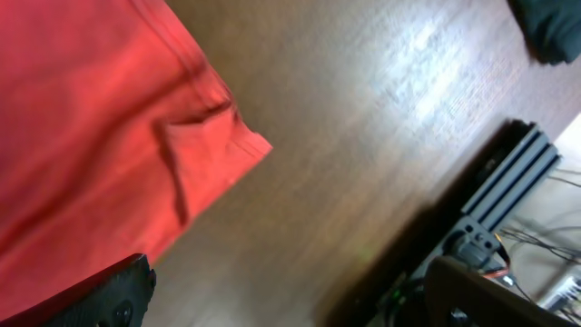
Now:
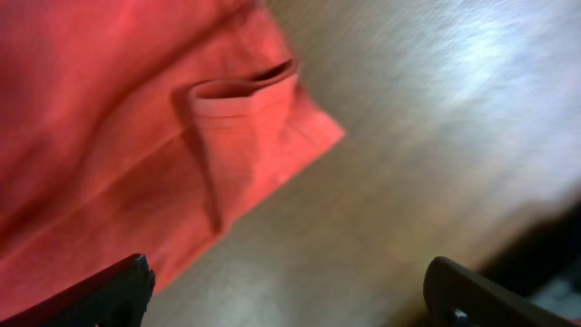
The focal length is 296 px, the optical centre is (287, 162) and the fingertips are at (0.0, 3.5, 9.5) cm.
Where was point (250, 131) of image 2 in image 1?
[205, 146]
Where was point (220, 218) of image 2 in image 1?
[185, 212]
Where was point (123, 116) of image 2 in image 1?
[116, 138]
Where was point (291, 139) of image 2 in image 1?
[234, 152]
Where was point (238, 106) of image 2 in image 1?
[195, 129]
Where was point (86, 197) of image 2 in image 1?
[89, 197]
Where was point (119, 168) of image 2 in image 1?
[113, 175]
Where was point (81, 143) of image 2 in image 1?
[85, 157]
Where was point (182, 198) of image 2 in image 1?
[158, 197]
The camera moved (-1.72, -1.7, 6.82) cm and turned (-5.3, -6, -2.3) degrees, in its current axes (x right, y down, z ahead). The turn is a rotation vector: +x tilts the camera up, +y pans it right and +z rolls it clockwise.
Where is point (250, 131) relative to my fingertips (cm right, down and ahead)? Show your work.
In image 1: (205, 146)
Lens distortion: small
Corrected for the turn = (205, 146) rotated by (5.3, 6, 2.3) degrees = (238, 116)
Shift in y = 116 - 131 = -15 px
Pixels from centre = 116 - 162 = -46 px
Depth = (focal length * move down - pixels from centre * move ahead) / shift = (296 * (-1.7) - (-46) * 6.82) / (-15) = (-503.2 - (-313.72)) / (-15) = -189.48 / (-15) = 12.6 cm
Right of the camera = (x - centre x) * depth / focal length = (250 - 287) * 12.6 / 296 = -1.6 cm
Down from the camera = (y - centre y) * depth / focal length = (131 - 162) * 12.6 / 296 = -1.3 cm
Offset = (right, down, depth) - fingertips = (-1.6, -1.3, 12.6) - (0.0, 3.5, 9.5) = (-1.6, -4.8, 3.1) cm
Between the fingers? no
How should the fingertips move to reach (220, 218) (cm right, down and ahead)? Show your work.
In image 1: (185, 212)
Lens distortion: small
Corrected for the turn = (185, 212) rotated by (5.3, 6, 2.3) degrees = (218, 180)
Shift in y = 180 - 218 = -38 px
Pixels from centre = 180 - 162 = 18 px
Depth = (focal length * move down - pixels from centre * move ahead) / shift = (296 * (-1.7) - 18 * 6.82) / (-38) = (-503.2 - 122.76) / (-38) = -625.96 / (-38) = 16.5 cm
Right of the camera = (x - centre x) * depth / focal length = (220 - 287) * 16.5 / 296 = -3.7 cm
Down from the camera = (y - centre y) * depth / focal length = (218 - 162) * 16.5 / 296 = 3.1 cm
Offset = (right, down, depth) - fingertips = (-3.7, 3.1, 16.5) - (0.0, 3.5, 9.5) = (-3.7, -0.4, 7.0) cm
Between the fingers? no
